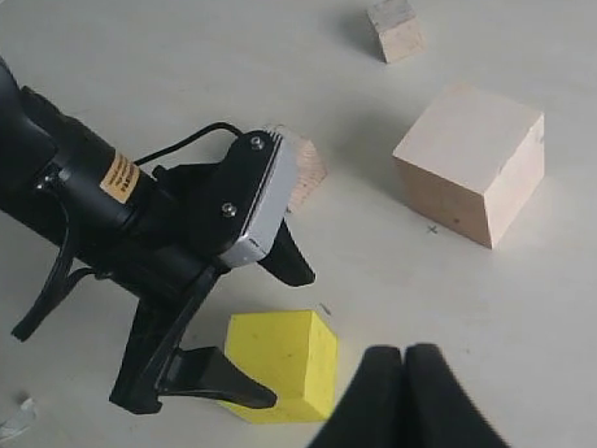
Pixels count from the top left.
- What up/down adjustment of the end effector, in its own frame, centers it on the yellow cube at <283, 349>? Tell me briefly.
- You'd move 156 millimetres down.
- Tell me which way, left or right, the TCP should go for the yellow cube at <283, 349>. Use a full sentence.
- Relative to my fingers, the yellow cube at <283, 349> is on my left.
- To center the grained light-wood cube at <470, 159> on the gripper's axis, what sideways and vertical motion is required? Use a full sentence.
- It's 55 millimetres right and 46 millimetres down in the gripper's frame.
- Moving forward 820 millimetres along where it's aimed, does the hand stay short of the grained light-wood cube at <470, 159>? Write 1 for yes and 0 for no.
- 0
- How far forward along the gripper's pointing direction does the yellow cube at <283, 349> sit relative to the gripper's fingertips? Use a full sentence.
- The fingertips would draw level with the yellow cube at <283, 349> after a forward move of 263 millimetres.
